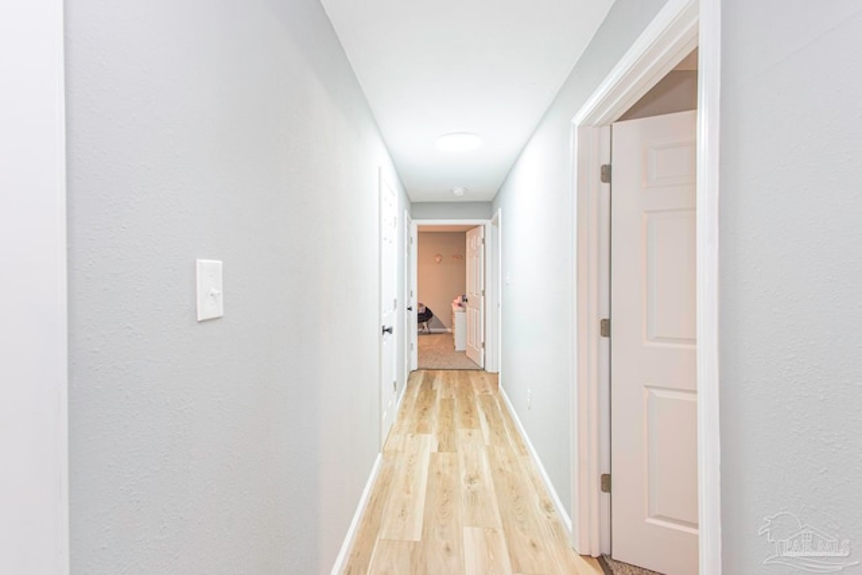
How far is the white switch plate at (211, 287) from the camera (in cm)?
78.8
